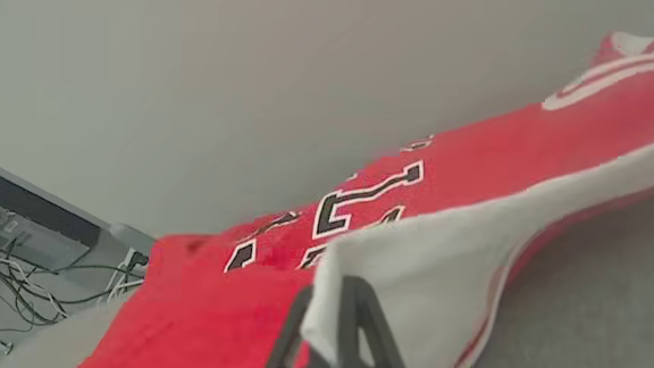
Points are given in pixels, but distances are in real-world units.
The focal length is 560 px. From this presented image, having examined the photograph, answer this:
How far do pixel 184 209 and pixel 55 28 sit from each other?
12.33 inches

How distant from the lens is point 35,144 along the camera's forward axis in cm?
68.6

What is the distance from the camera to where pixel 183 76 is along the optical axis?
559mm

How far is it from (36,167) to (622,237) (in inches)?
28.22

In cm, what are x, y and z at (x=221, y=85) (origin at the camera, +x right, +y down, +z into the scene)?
(-10.5, -9.8, 56.5)

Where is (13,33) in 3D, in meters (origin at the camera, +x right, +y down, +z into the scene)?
(-0.300, -0.143, 0.534)

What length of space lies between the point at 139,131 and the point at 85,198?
0.20 meters

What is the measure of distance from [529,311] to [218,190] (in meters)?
0.57

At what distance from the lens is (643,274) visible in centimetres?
18.4

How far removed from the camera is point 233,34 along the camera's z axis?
50.8cm

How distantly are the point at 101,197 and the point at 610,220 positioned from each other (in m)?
0.70

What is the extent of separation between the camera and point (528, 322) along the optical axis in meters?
0.20

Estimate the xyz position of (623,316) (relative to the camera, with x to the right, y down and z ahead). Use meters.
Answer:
(0.096, 0.043, 0.179)

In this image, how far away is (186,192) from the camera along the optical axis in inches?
29.05

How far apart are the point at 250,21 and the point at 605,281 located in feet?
1.27

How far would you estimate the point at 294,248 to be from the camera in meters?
0.32

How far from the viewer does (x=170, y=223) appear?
0.80 m

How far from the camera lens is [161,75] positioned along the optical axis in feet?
1.84
